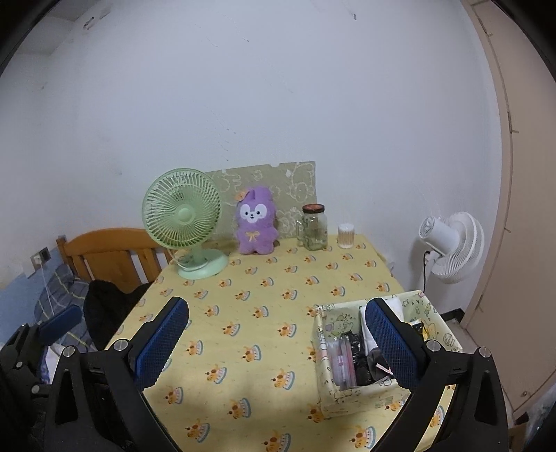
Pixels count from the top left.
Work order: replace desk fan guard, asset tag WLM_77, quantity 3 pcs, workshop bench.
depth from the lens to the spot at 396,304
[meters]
0.286

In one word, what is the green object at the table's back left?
Fan

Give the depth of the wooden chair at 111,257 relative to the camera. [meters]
0.839

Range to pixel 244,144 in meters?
0.683

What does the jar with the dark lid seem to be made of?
The jar seems to be made of clear glass.

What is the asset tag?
WLM_77

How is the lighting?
Bright and fairly even

